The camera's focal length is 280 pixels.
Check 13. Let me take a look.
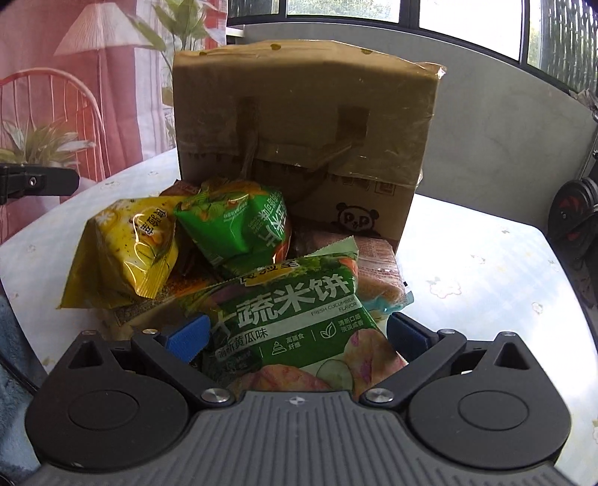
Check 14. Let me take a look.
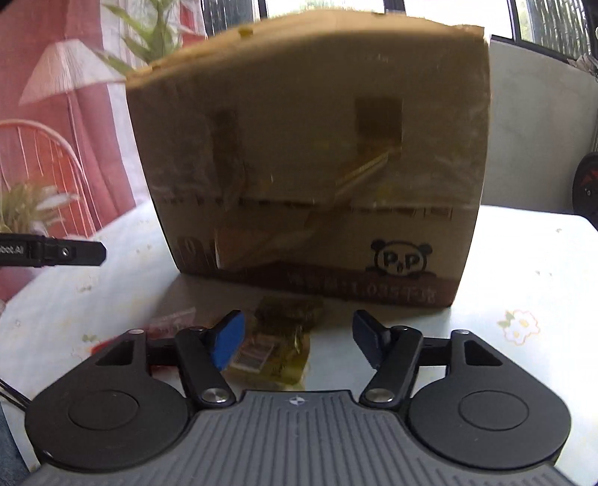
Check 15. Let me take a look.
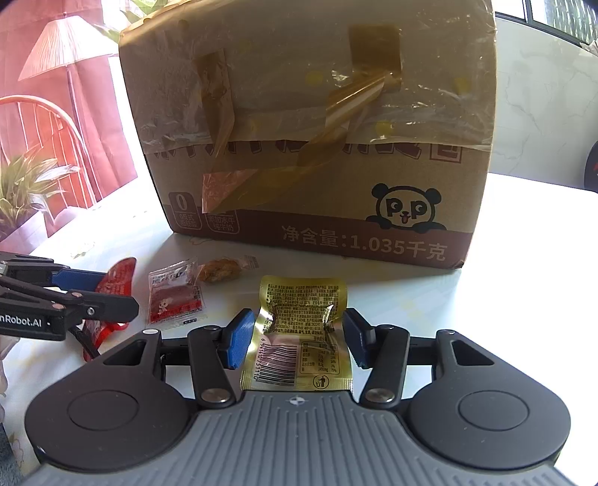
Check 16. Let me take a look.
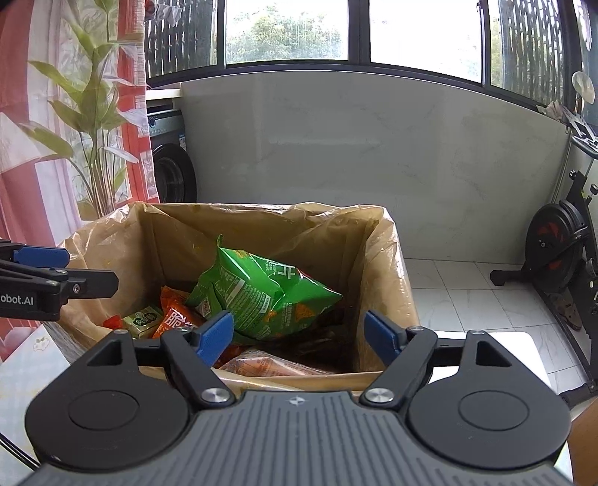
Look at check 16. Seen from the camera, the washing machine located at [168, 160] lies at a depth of 116 cm.
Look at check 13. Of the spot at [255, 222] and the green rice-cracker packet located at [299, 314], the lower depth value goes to the green rice-cracker packet located at [299, 314].
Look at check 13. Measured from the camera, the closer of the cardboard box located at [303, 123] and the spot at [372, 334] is the spot at [372, 334].
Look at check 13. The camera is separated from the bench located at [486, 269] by 31 cm.
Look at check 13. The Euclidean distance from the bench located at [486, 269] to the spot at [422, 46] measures 136 cm.
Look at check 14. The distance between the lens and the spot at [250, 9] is 122 cm.
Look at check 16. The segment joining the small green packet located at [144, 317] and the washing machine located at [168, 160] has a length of 108 cm.
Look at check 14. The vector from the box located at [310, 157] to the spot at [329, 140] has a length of 2 cm.
